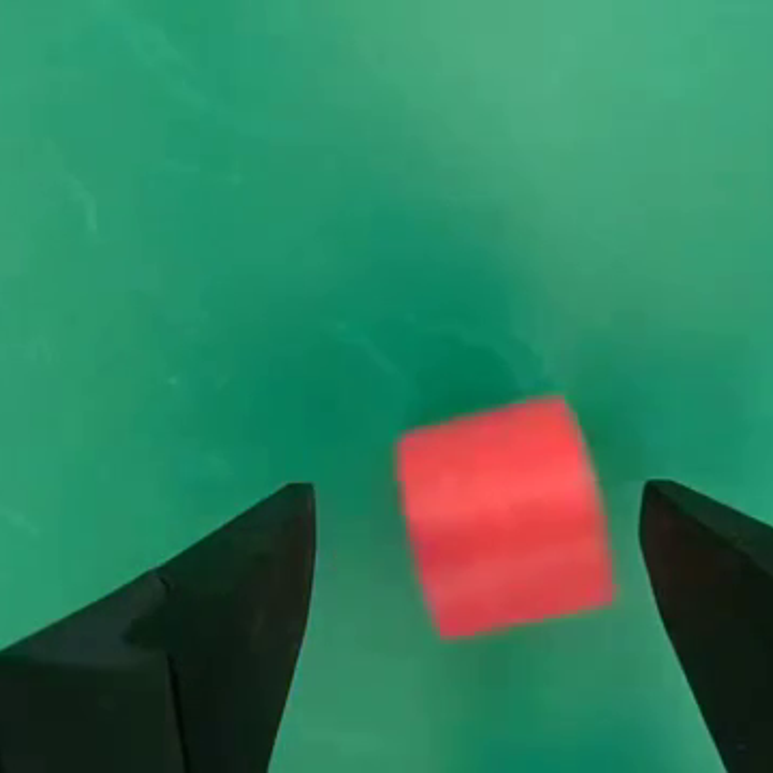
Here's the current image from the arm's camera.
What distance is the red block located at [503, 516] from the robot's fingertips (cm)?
2 cm
